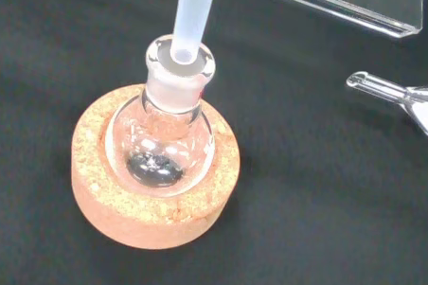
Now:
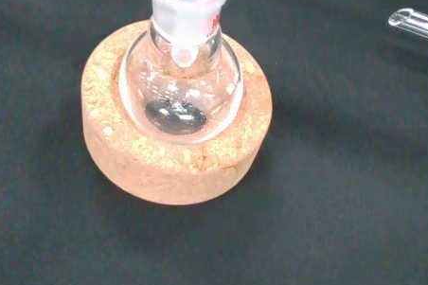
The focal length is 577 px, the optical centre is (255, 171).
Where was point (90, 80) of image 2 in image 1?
[79, 141]
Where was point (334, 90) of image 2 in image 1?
[297, 143]
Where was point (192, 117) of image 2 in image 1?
[169, 173]
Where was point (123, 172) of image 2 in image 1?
[107, 221]
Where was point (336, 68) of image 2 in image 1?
[299, 123]
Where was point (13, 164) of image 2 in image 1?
[8, 212]
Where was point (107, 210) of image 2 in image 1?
[91, 254]
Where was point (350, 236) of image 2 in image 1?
[307, 277]
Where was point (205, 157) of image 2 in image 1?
[179, 210]
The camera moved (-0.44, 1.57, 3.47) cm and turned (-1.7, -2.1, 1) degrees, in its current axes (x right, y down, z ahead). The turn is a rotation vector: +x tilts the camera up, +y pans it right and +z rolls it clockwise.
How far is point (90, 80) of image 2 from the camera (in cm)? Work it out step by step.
Match in image 1: (79, 141)
Lens distortion: small
Without the rotation = (79, 141) rotated by (1.7, 2.1, -1) degrees = (101, 127)
Disparity in y = 127 - 80 = 47 px
Pixels from centre = 127 - 171 = -44 px
Depth = (focal length × move down - pixels from centre × move ahead) / disparity = (577 × 1.57 - (-44) × 3.47) / 47 = (905.89 - (-152.68)) / 47 = 1058.57 / 47 = 22.5 cm
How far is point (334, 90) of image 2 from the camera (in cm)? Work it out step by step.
Match in image 1: (297, 143)
Lens distortion: small
Without the rotation = (297, 143) rotated by (1.7, 2.1, -1) degrees = (318, 125)
Disparity in y = 125 - 90 = 35 px
Pixels from centre = 125 - 171 = -46 px
Depth = (focal length × move down - pixels from centre × move ahead) / disparity = (577 × 1.57 - (-46) × 3.47) / 35 = (905.89 - (-159.62)) / 35 = 1065.51 / 35 = 30.4 cm
